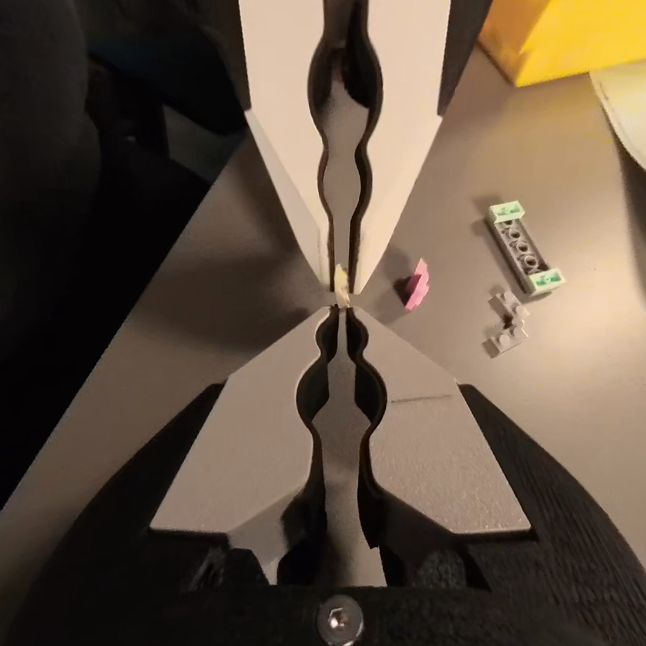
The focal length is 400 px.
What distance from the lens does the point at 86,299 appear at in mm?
279

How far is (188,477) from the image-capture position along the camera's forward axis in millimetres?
73

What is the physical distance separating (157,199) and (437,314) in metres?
0.256

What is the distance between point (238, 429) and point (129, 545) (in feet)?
0.090

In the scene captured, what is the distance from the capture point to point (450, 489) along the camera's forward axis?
0.068 metres

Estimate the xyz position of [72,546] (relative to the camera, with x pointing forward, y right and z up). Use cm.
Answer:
(6.3, -4.0, -3.6)

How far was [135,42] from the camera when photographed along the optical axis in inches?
14.03

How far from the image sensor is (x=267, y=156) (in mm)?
134

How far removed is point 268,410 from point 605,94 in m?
0.296

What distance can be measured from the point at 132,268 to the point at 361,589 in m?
0.291

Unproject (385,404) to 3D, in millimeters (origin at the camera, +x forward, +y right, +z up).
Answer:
(88, 14, -19)

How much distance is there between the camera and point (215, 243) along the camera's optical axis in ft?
0.602

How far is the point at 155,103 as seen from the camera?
1.511 ft

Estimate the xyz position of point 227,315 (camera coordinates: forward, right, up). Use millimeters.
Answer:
(168, -39, 2)

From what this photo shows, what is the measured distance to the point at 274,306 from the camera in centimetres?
17.2

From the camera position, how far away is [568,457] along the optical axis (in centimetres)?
14.9

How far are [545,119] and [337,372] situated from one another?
0.663ft

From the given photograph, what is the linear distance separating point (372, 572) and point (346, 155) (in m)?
0.191
